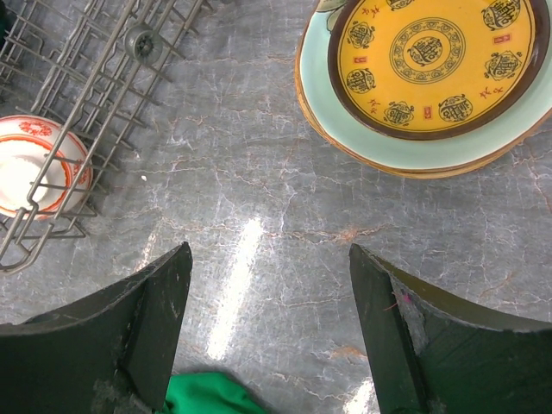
### Determine if the end effector, advanced 400 millimeters along its pointing direction, would still be short of the bowl @ (29, 137). (Y/N)
N

### Do you know how far the fingertips are from the yellow-patterned plate @ (424, 69)?
Approximately 211 millimeters.

### Operator check: the cream plate @ (392, 153) left or right of TCP?
Right, as far as I can tell.

### What left-right shift would put the TCP in line with the bowl @ (29, 137)?
It's 238 millimeters left.

